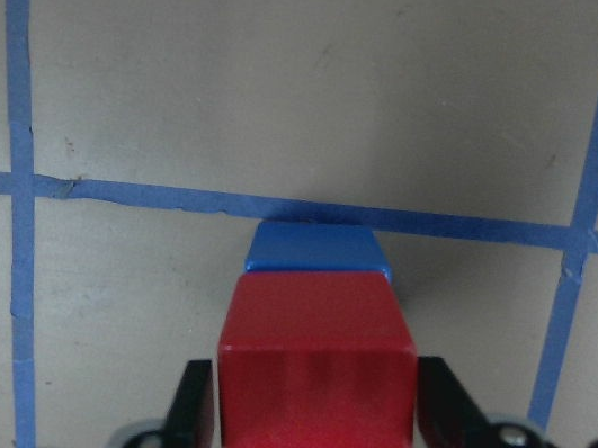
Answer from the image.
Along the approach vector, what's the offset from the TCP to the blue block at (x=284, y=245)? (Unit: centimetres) 3.7 centimetres
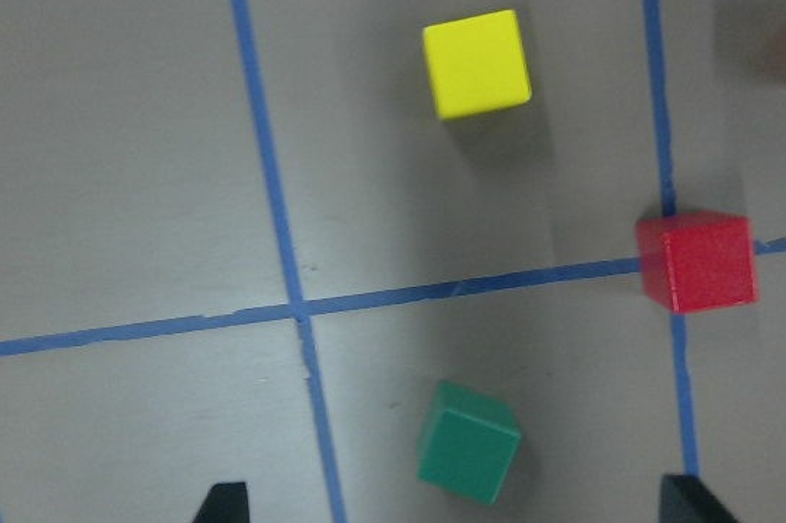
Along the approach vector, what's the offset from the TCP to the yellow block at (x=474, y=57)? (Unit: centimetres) 21.9 centimetres
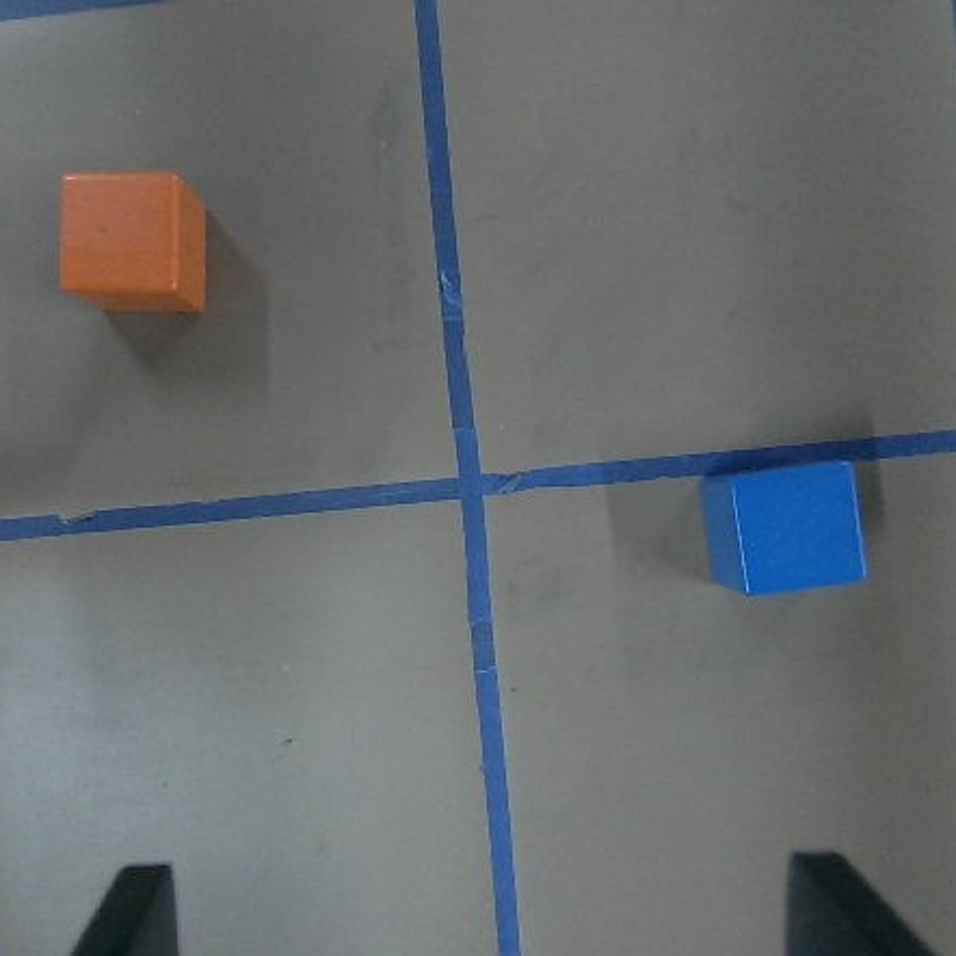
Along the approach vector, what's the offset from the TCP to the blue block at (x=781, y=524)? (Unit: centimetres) 24.8 centimetres
